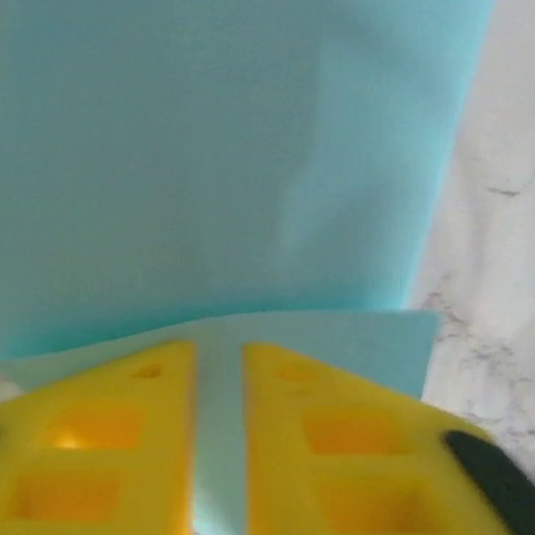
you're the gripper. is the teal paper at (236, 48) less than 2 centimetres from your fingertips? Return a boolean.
false
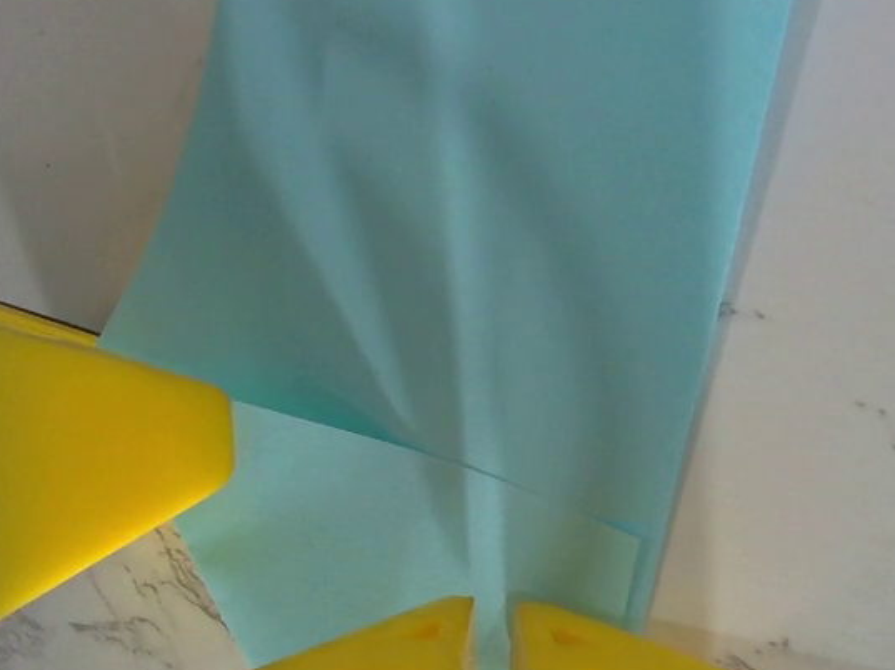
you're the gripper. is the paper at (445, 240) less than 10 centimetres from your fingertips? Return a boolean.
true
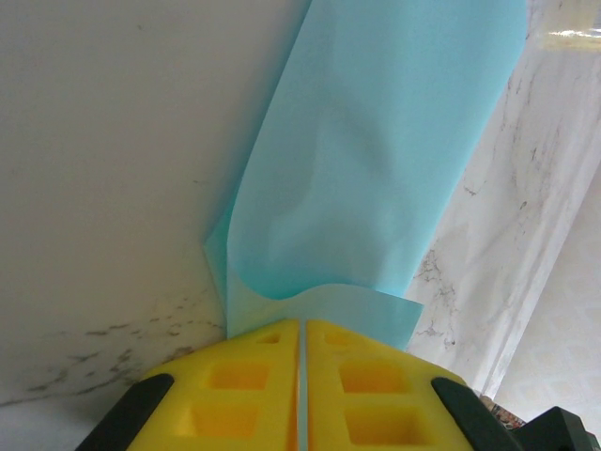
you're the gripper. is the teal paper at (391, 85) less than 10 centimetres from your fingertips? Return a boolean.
true
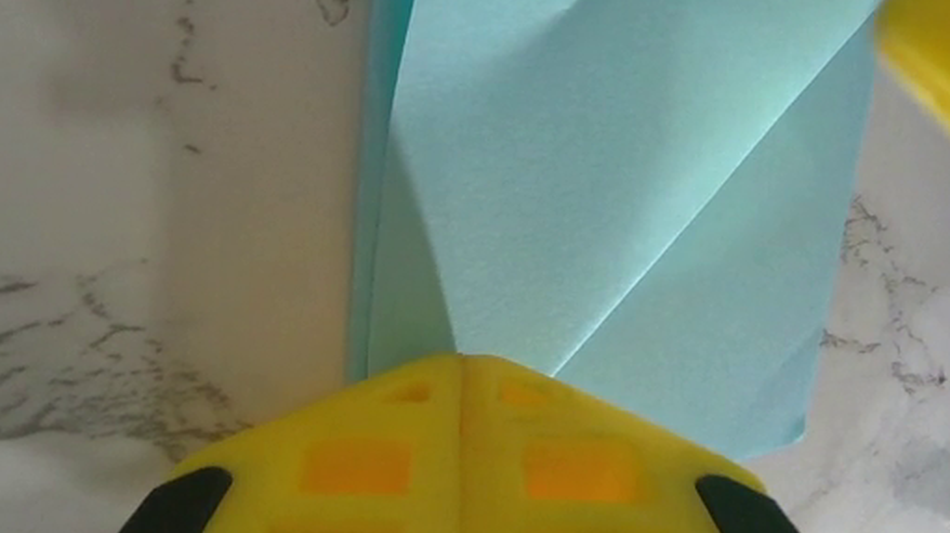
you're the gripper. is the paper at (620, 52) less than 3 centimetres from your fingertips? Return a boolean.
false
